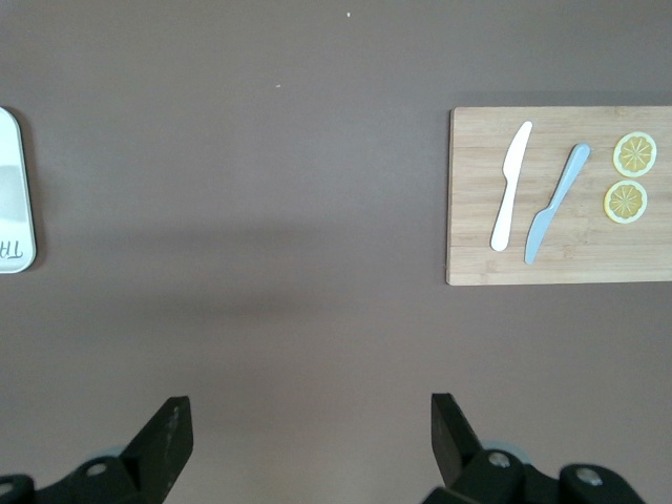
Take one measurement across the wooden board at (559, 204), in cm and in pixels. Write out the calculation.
Physical size ≈ 23.8 cm
Edges: (559, 107), (559, 282)
Apparent size = 282 − 107 = 175 px
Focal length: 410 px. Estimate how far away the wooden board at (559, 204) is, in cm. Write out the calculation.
Depth = focal length × physical size / apparent size = 410 × 23.8 / 175 = 55.8 cm
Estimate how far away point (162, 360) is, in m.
0.58
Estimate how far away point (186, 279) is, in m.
0.56
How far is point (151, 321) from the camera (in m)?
0.57
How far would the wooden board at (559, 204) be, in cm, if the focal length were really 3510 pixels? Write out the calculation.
Depth = focal length × physical size / apparent size = 3510 × 23.8 / 175 = 477.4 cm
